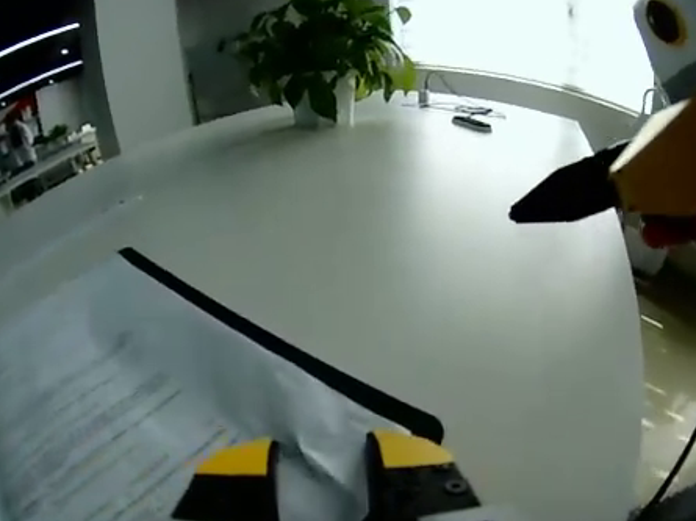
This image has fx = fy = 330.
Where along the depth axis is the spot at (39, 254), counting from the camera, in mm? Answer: 296
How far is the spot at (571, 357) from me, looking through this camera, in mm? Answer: 148
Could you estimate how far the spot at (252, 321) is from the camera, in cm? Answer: 18.5
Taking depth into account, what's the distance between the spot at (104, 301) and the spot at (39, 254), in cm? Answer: 25.3
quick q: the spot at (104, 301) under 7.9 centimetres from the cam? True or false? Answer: false
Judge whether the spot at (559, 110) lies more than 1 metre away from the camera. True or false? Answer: true
